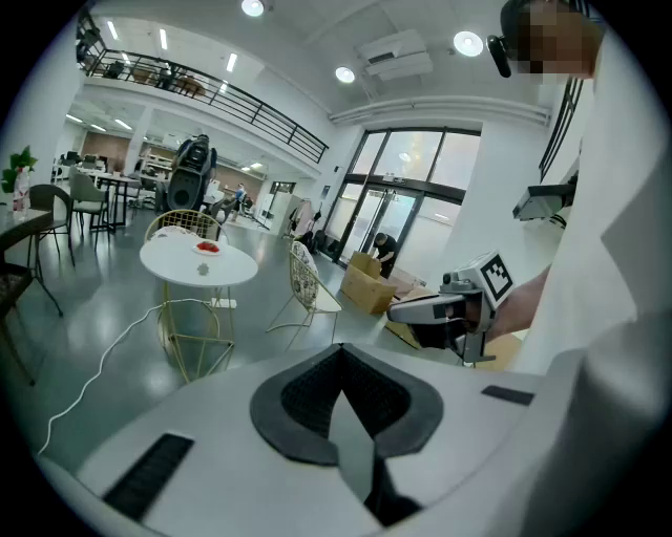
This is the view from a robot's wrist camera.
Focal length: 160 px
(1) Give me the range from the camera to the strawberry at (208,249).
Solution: Estimated at 23.7 in.
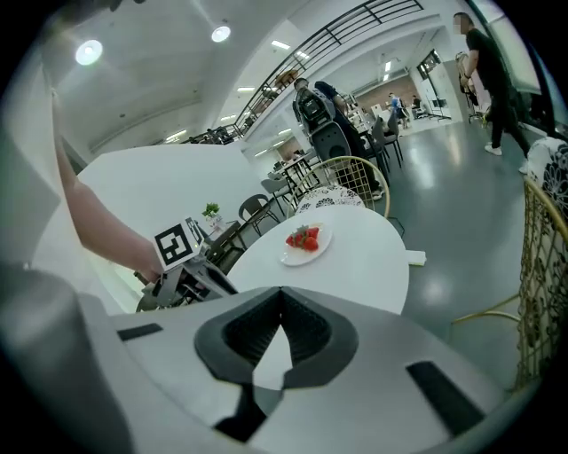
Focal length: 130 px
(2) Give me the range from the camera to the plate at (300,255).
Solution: Estimated at 12.0 in.
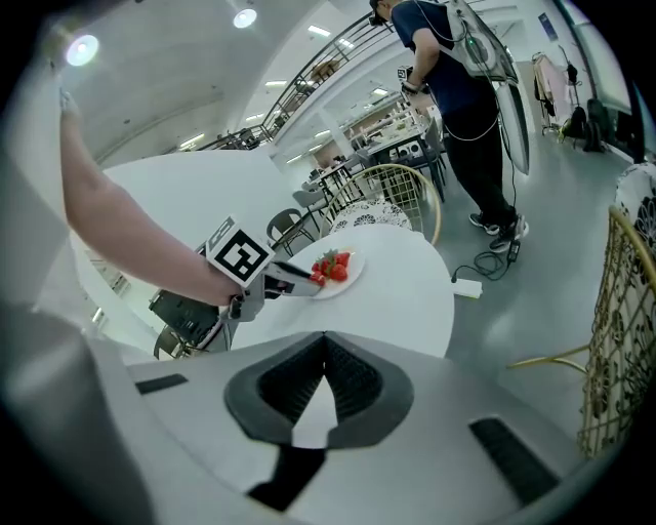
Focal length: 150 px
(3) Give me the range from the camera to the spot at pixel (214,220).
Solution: Estimated at 96.0 in.
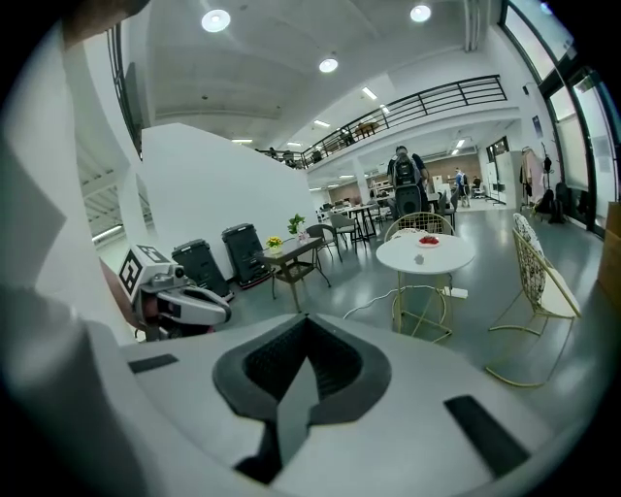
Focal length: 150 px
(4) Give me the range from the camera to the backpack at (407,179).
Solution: Estimated at 61.7 in.
